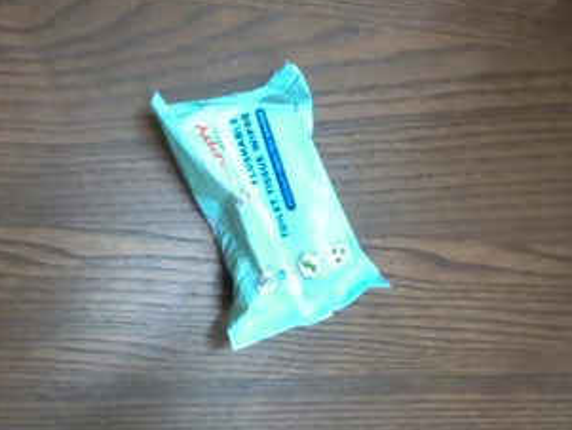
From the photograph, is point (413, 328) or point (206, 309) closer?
point (206, 309)

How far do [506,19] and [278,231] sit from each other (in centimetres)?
21.0

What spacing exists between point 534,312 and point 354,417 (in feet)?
0.406

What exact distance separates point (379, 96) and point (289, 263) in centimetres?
12.0

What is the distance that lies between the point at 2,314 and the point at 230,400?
0.115m

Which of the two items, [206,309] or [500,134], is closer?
[206,309]

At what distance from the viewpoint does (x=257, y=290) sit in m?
0.280

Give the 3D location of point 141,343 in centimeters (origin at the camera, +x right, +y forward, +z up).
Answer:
(-6.9, 28.9, -6.1)

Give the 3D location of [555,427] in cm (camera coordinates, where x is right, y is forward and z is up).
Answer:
(15.0, 35.3, -11.9)

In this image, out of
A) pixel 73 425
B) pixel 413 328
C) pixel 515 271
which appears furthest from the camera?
pixel 515 271

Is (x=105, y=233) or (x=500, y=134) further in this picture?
(x=500, y=134)

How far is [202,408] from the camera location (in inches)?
11.57

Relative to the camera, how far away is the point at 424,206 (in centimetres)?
34.8

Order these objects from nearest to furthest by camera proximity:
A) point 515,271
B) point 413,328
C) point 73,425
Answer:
1. point 73,425
2. point 413,328
3. point 515,271

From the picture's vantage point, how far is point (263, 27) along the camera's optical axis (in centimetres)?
33.3

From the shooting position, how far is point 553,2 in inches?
15.67

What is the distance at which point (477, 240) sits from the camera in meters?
0.355

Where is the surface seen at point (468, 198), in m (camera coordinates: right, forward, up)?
(0.102, 0.357, 0.009)

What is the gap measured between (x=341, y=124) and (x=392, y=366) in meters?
0.131

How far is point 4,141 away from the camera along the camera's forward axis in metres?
0.283

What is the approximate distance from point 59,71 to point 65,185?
2.24 inches

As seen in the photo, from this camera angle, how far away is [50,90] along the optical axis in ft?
0.962

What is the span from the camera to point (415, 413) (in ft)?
1.075
